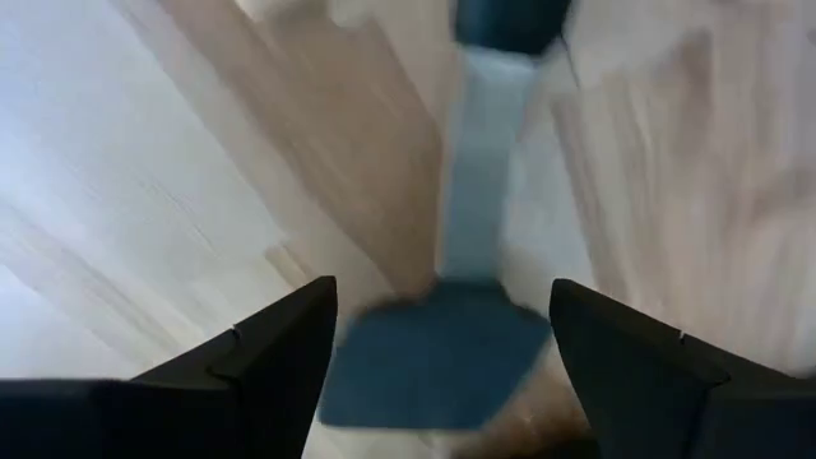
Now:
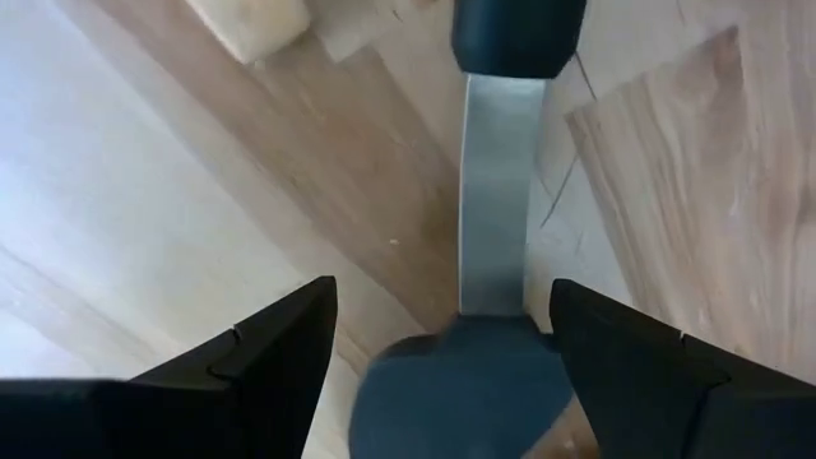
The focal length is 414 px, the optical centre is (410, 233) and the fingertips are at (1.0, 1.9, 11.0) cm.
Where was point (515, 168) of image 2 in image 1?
[499, 145]
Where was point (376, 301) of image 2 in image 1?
[357, 265]
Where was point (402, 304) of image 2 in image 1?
[378, 267]
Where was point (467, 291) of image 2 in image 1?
[447, 261]
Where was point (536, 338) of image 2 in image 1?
[509, 306]
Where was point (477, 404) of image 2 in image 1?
[445, 362]
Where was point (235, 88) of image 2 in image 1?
[237, 43]
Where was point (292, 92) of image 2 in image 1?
[293, 53]
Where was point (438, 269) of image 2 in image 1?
[416, 233]
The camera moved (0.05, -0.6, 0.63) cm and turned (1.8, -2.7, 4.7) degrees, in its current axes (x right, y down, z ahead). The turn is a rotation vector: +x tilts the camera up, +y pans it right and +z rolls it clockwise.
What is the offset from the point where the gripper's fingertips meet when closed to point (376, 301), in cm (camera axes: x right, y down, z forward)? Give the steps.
In image 1: (357, 265)
Lens distortion: small
Corrected for the turn = (357, 265) rotated by (-1.8, 2.7, -4.7) degrees = (380, 281)
Shift in y = 281 - 301 = -20 px
Pixels from centre = 281 - 233 = 48 px
Depth = (focal length × move down - pixels from centre × move ahead) / shift = (414 × (-0.6) - 48 × 0.63) / (-20) = (-248.4 - 30.24) / (-20) = -278.64 / (-20) = 13.9 cm
Right of the camera = (x - centre x) × depth / focal length = (376 - 410) × 13.9 / 414 = -1.1 cm
Down from the camera = (y - centre y) × depth / focal length = (301 - 233) × 13.9 / 414 = 2.3 cm
From the fingertips = (right, down, depth) - fingertips = (-1.1, 2.3, 13.9) - (1.0, 1.9, 11.0) = (-2.1, 0.4, 2.9) cm
Would closing now pinch that exact spot? no
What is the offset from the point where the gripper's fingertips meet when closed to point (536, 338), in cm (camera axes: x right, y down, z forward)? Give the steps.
In image 1: (509, 306)
Lens distortion: small
Corrected for the turn = (509, 306) rotated by (-1.8, 2.7, -4.7) degrees = (537, 311)
Shift in y = 311 - 338 = -27 px
Pixels from centre = 311 - 233 = 78 px
Depth = (focal length × move down - pixels from centre × move ahead) / shift = (414 × (-0.6) - 78 × 0.63) / (-27) = (-248.4 - 49.14) / (-27) = -297.54 / (-27) = 11.0 cm
Right of the camera = (x - centre x) × depth / focal length = (536 - 410) × 11.0 / 414 = 3.3 cm
Down from the camera = (y - centre y) × depth / focal length = (338 - 233) × 11.0 / 414 = 2.8 cm
From the fingertips = (right, down, depth) - fingertips = (3.3, 2.8, 11.0) - (1.0, 1.9, 11.0) = (2.3, 0.9, 0.0) cm
Would closing now pinch that exact spot? maybe
